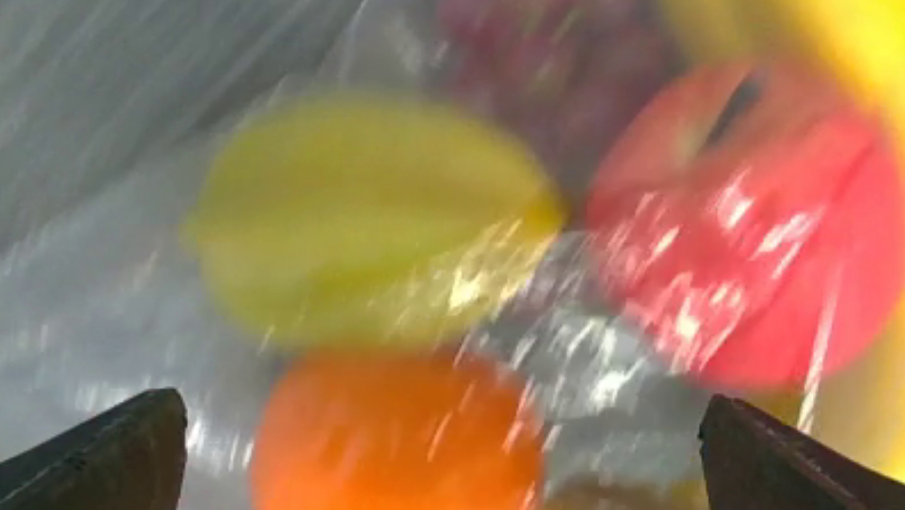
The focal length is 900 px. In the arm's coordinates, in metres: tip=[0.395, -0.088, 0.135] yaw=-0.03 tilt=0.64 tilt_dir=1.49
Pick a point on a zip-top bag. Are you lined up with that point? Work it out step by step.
Zip-top bag: at (476, 305)
Going straight down, the gripper lands at: (434, 327)
Error right in the image ≈ 0.010 m
Error up in the image ≈ 0.005 m
Image right, in the arm's axes = (cos(yaw), sin(yaw)) = (cos(-0.03), sin(-0.03)) = (1.000, -0.030)
Image up, in the arm's axes = (-sin(yaw), cos(yaw)) = (0.030, 1.000)
Move = error right × image right + error up × image up = 0.010 × (1.000, -0.030) + 0.005 × (0.030, 1.000) = (0.010, 0.005) m
New position = tip + move = (0.395, -0.088) + (0.010, 0.005) = (0.405, -0.083) m
Length of the move = √(0.010² + 0.005²) = 0.011 m
Lined up (within 0.02 m)? 0.011 < 0.02, so yes
